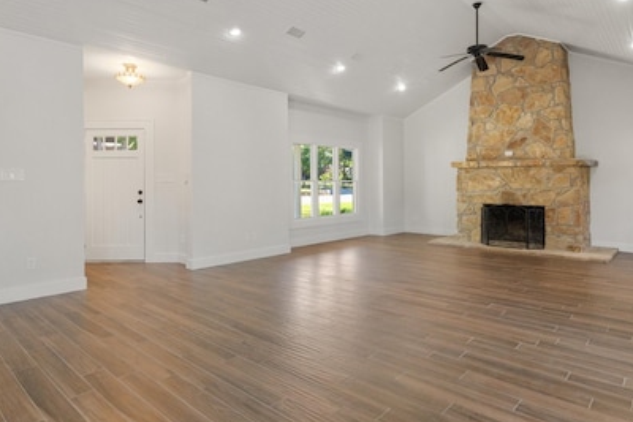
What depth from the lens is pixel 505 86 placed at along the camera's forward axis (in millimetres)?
8255

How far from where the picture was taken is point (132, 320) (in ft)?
12.1

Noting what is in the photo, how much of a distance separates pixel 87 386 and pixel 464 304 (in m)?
3.45

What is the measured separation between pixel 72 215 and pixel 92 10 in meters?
2.27

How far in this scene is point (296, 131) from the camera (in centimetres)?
824

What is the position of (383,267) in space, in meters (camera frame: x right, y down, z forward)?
(0.91, 0.79, 6.22)

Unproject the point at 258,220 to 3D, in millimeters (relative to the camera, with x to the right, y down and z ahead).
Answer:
(-1009, 142, 7003)

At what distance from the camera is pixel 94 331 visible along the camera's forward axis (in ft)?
11.1

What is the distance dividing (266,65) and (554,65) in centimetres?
512

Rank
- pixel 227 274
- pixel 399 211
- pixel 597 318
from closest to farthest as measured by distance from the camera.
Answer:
pixel 597 318, pixel 227 274, pixel 399 211

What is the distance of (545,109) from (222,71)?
5.75 m

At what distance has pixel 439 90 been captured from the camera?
946 cm

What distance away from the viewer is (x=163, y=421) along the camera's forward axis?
2.14 meters

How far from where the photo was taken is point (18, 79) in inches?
160

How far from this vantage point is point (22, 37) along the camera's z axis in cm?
407

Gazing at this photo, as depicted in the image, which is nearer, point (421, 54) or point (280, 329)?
point (280, 329)

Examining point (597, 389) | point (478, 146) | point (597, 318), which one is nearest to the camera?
point (597, 389)

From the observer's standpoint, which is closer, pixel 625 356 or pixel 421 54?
pixel 625 356

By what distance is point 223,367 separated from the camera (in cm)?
280

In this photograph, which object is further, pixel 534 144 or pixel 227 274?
pixel 534 144

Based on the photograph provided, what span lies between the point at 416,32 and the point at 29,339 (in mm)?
6221

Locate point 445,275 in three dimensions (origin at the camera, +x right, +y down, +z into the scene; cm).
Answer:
(162, 82, 574)

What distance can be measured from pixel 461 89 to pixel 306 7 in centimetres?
552
